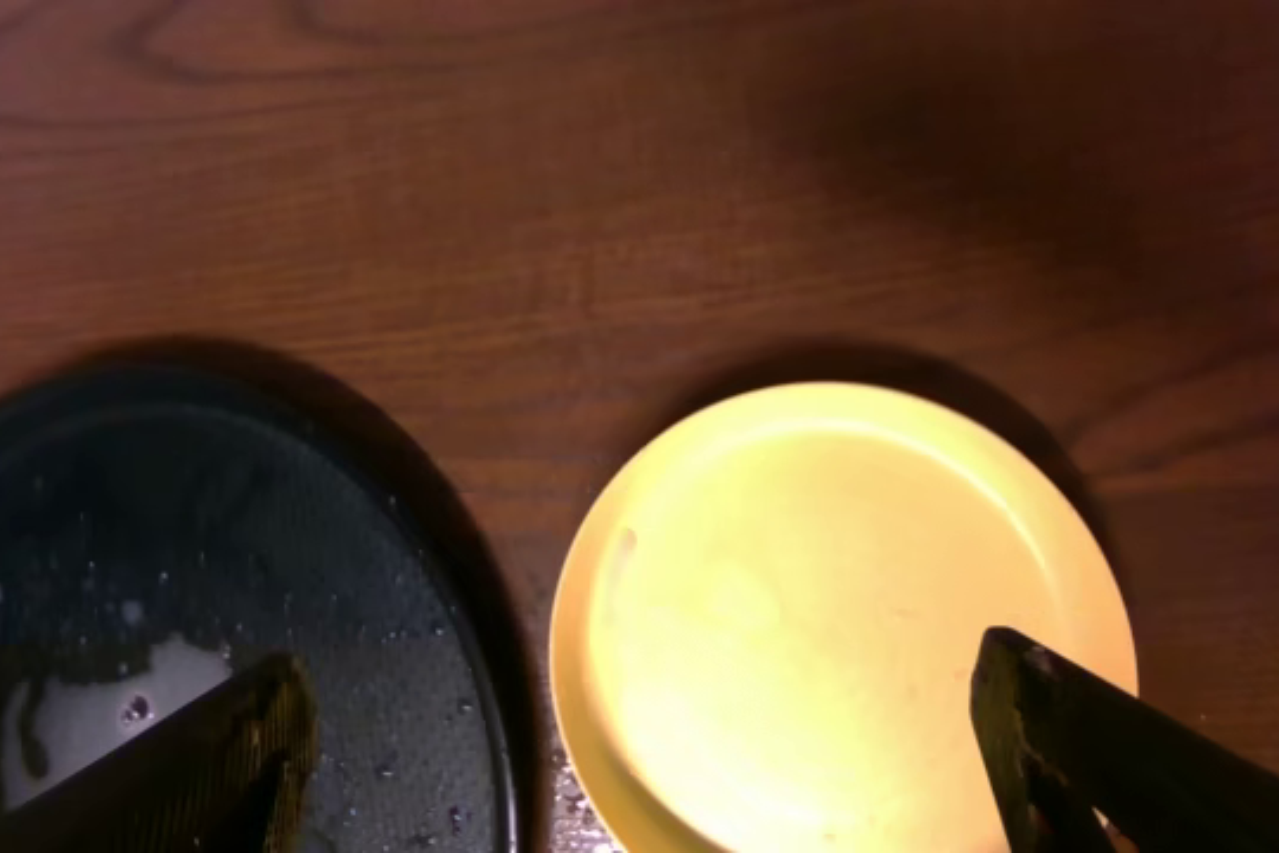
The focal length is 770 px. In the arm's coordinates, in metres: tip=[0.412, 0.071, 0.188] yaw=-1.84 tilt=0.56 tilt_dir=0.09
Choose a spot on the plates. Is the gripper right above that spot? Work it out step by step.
Plates: at (842, 619)
Spot straight below the gripper: (739, 567)
Error right in the picture ≈ 0.036 m
Error up in the picture ≈ -0.018 m
Picture right, in the arm's axes = (cos(yaw), sin(yaw)) = (cos(-1.84), sin(-1.84)) = (-0.266, -0.964)
Picture up, in the arm's axes = (-sin(yaw), cos(yaw)) = (0.964, -0.266)
Move = error right · picture right + error up · picture up = 0.036 · (-0.266, -0.964) + (-0.018) · (0.964, -0.266) = (-0.027, -0.030) m
Goal = tip + move = (0.412, 0.071) + (-0.027, -0.030) = (0.385, 0.041) m
Distance to move = √((-0.027)² + (-0.030)²) = 0.040 m
Lined up (within 0.02 m)? 0.040 ≥ 0.02, so no
